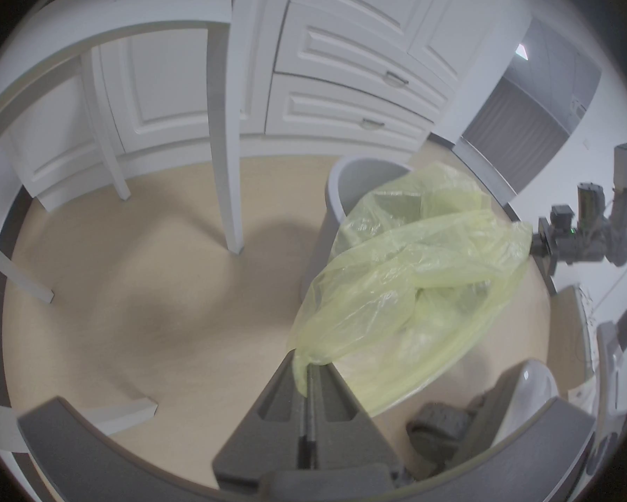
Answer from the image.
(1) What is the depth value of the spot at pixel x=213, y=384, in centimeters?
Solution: ~21.8 cm
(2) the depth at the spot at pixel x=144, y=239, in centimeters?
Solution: ~29.9 cm
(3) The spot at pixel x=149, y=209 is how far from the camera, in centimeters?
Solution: ~33.9 cm
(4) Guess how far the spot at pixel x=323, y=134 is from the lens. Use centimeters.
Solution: ~56.5 cm
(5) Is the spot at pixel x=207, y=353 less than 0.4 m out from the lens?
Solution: Yep
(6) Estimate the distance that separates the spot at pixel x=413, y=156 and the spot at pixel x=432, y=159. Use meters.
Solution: ~0.324 m
